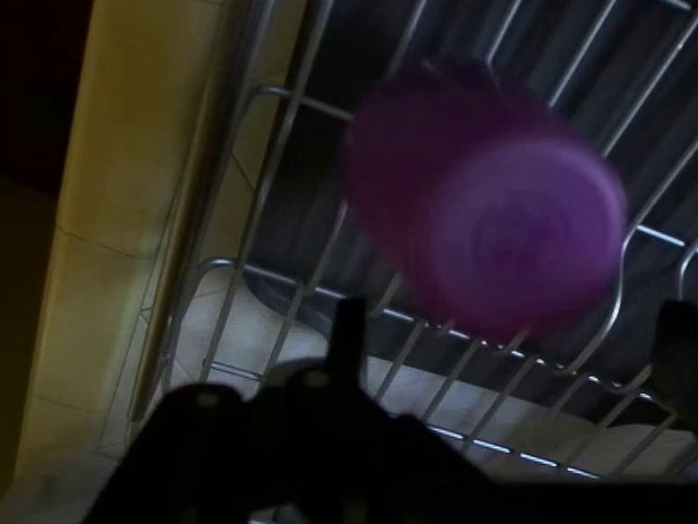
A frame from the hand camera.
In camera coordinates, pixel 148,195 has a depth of 35.0 centimetres.
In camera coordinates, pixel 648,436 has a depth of 36.3 centimetres.
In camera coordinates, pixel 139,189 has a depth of 34.7 centimetres.
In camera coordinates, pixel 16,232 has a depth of 132.8 centimetres.
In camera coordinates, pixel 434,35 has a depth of 24.6 centimetres.
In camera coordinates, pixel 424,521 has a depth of 8.0 centimetres.
